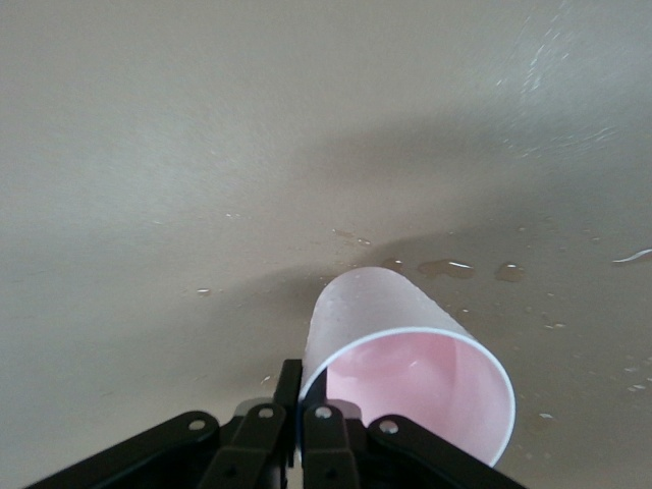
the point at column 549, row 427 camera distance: 29.4 cm
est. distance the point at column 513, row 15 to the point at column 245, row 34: 15.9 cm
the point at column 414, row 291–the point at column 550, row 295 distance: 14.9 cm
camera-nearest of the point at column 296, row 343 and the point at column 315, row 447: the point at column 315, row 447
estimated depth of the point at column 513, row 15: 23.0 cm
